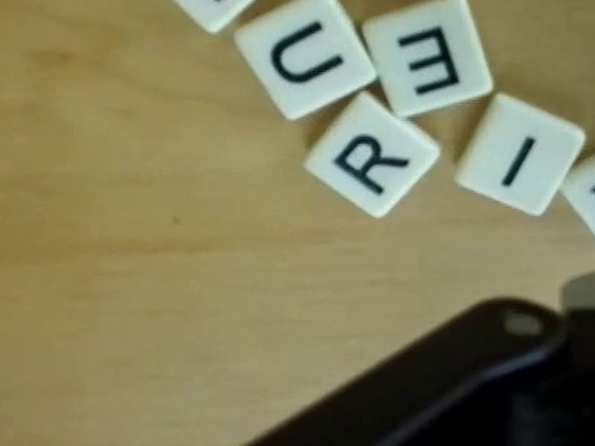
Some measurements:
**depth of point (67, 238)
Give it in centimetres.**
20.0 centimetres

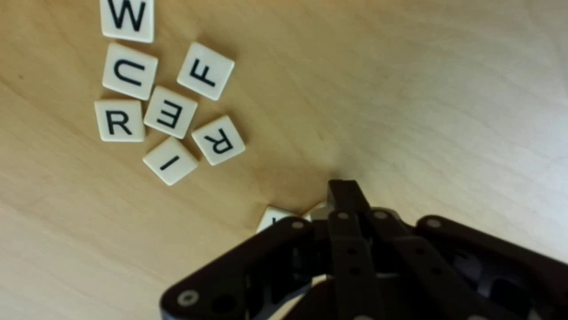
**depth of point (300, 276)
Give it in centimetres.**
12.3 centimetres

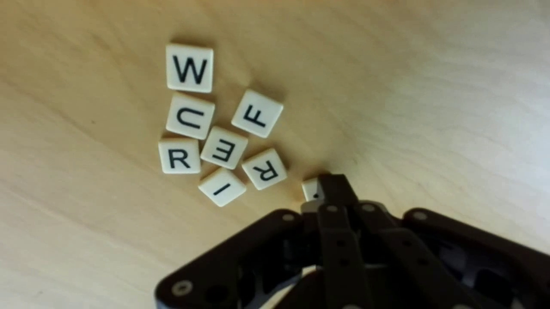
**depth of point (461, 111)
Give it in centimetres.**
15.9 centimetres

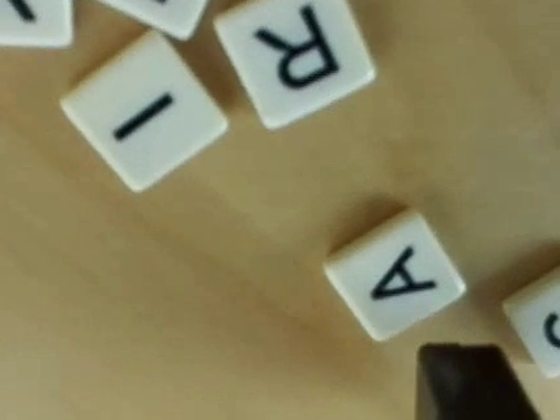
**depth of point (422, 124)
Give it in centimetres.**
15.6 centimetres

